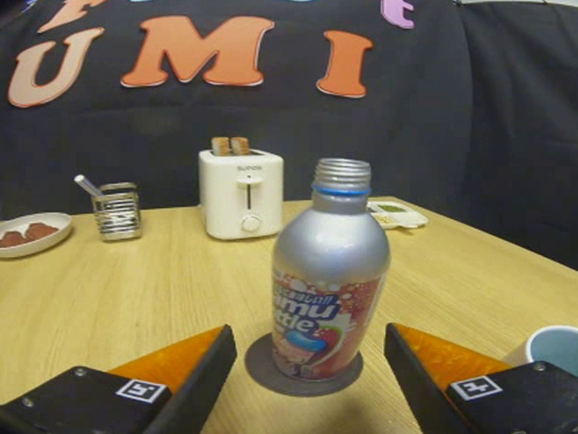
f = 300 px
Query: Give me the range from the camera to the surface at x=161, y=182. In millimetres, please.
Result: 624 mm
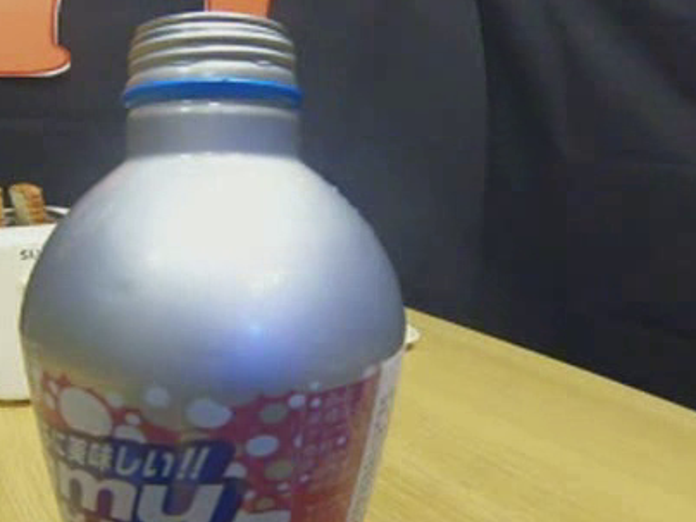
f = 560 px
Query: Give me the range from the camera to the surface at x=493, y=478. In millimetres, please.
Result: 339 mm
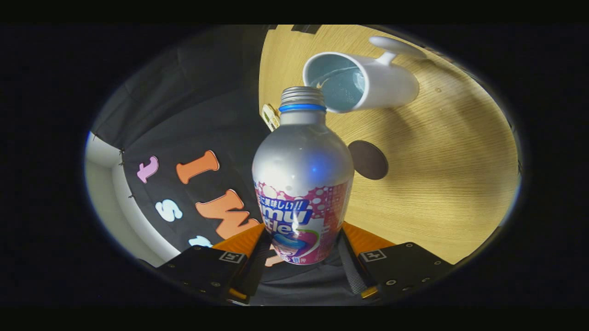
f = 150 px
Query: Give me the range from the camera to the surface at x=191, y=253. In millimetres, please.
Result: 63 mm
